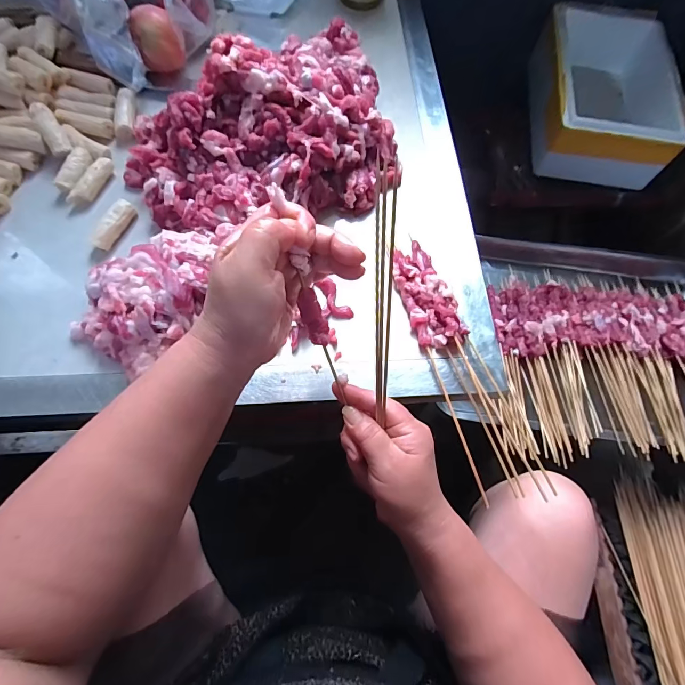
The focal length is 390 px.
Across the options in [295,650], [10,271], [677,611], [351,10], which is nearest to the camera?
[295,650]

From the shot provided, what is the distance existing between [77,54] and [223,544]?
0.86 meters

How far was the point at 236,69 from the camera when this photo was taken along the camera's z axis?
0.40 m

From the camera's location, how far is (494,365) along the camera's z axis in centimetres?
37.9

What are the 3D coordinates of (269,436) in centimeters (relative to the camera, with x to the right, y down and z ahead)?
(-15.8, 20.7, 83.7)

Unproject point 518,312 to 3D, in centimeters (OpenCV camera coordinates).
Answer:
(26.9, -4.4, 58.3)

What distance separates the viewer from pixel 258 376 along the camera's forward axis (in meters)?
0.37

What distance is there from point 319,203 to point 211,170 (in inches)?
4.55

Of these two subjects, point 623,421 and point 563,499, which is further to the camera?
point 623,421

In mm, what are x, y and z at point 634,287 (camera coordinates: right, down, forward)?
(491, -91, 641)

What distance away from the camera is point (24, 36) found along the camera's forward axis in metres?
0.51

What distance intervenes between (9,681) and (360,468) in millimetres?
229

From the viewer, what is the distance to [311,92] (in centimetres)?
42.2

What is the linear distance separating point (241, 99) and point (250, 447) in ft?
2.10

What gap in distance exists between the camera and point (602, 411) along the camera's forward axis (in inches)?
20.72

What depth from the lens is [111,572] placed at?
0.22 m

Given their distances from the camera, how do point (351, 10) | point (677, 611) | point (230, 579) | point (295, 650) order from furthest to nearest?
1. point (230, 579)
2. point (351, 10)
3. point (677, 611)
4. point (295, 650)

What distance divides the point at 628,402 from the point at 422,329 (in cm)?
37.9

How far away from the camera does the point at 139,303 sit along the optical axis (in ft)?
1.13

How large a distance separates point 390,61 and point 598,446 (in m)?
0.67

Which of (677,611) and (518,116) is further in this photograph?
(518,116)

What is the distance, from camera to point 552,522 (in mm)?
362

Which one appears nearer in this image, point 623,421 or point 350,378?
point 350,378
